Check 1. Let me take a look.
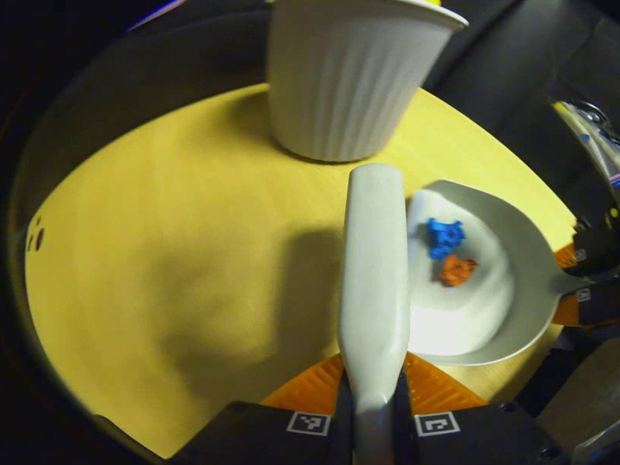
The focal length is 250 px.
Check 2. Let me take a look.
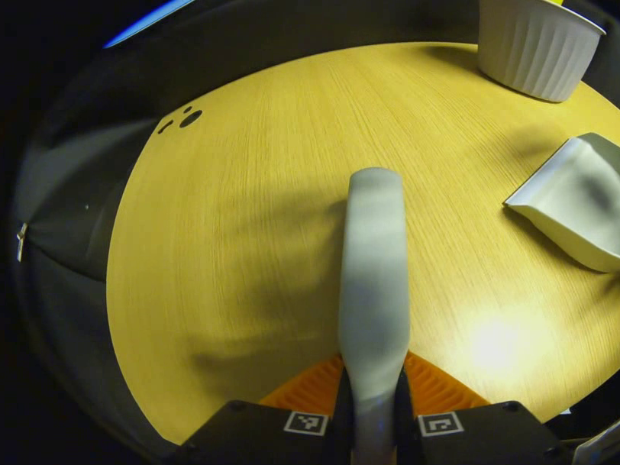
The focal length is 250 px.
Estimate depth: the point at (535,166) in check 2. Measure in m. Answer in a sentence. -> Measured from the camera, the point at (535,166) in check 2 is 0.172 m away.
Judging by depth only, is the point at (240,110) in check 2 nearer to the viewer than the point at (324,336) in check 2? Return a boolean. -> false
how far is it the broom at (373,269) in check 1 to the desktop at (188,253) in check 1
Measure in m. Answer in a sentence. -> The desktop at (188,253) in check 1 lies at a distance from the broom at (373,269) in check 1 of about 0.201 m.
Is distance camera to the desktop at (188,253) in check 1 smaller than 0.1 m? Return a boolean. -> false
